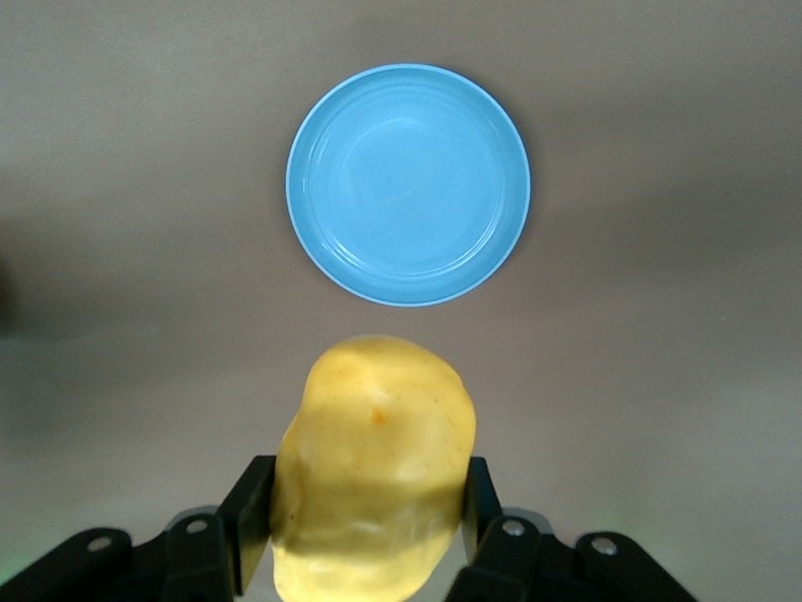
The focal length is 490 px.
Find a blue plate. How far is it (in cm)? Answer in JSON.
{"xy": [407, 169], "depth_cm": 40.3}
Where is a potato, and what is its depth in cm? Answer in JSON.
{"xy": [377, 444], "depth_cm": 12.9}
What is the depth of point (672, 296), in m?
0.444
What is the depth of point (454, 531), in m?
0.140
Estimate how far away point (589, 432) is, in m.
0.519
